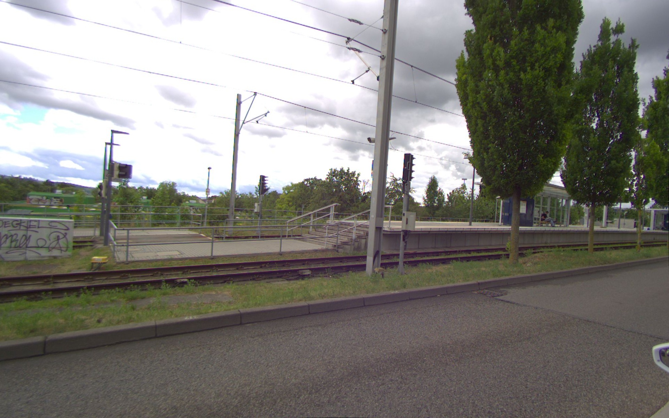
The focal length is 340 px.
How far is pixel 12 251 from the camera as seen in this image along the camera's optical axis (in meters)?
10.4

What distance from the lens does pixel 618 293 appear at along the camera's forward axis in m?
6.80

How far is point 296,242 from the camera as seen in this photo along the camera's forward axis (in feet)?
46.9

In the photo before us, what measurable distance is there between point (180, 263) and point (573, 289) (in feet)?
33.0

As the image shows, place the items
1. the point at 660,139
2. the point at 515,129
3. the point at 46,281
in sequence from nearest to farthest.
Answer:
1. the point at 46,281
2. the point at 515,129
3. the point at 660,139

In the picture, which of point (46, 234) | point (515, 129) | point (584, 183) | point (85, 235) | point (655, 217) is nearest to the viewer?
point (515, 129)

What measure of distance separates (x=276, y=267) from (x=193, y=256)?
2699 millimetres

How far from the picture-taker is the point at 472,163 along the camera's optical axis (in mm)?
11606

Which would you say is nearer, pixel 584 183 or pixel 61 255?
pixel 61 255

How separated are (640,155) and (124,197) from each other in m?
30.3

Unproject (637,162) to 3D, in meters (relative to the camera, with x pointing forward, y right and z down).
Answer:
(16.80, 14.69, -2.30)

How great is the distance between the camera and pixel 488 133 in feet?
33.5

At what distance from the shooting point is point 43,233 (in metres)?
10.8

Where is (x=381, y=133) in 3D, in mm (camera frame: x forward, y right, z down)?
(9585, 1237, -2096)

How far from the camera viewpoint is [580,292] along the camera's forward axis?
688 cm

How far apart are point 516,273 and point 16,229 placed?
46.7ft

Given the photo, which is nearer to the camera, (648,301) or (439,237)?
(648,301)

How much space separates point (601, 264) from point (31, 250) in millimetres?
17765

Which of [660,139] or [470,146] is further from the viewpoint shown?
[660,139]

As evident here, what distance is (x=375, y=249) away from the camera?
9.49 meters

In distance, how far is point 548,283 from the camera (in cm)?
760

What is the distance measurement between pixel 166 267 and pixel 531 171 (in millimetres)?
10650

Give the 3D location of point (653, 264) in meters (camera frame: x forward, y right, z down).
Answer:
(11.25, 10.39, 1.66)
